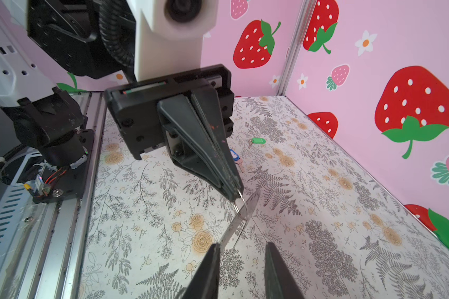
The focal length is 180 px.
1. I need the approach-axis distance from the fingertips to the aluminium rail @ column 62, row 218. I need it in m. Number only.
0.174
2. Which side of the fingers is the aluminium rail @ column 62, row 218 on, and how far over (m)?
0.319 to the left
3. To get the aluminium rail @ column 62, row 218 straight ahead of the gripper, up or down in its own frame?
down
